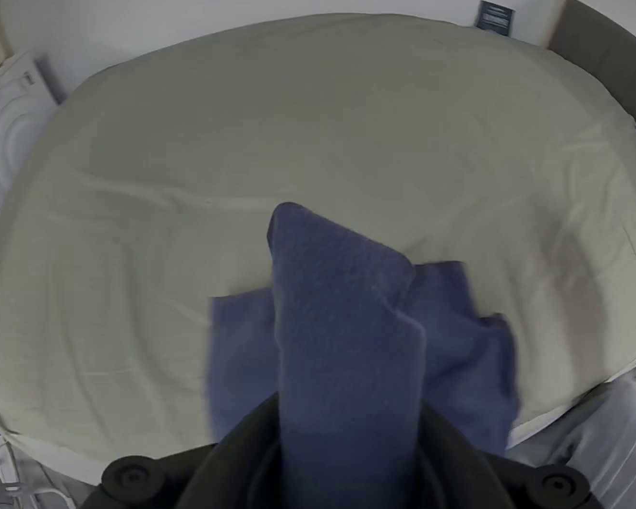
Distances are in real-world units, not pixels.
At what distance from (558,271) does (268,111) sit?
469 millimetres

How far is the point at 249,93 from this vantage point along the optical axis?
1.398ft

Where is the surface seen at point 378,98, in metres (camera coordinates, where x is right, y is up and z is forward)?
(0.093, 0.257, 0.393)

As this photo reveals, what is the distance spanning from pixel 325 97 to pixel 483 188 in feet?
0.924

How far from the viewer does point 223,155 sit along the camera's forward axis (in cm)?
34.7

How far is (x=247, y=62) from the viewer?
50.3cm

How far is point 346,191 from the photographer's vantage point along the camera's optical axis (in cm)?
30.4

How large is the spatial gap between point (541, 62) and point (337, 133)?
2.781ft

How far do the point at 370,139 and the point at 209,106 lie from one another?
0.295m

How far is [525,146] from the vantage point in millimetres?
338

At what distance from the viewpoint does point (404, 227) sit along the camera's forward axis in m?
0.279

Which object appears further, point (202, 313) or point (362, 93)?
point (362, 93)

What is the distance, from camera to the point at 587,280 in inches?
9.13

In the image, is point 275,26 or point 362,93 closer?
point 362,93

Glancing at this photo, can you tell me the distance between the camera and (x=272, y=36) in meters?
0.593

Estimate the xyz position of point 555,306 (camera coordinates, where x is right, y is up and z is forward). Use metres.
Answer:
(0.267, -0.059, 0.225)

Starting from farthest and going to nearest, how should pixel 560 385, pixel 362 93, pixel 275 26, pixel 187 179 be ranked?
pixel 275 26 > pixel 362 93 > pixel 187 179 > pixel 560 385
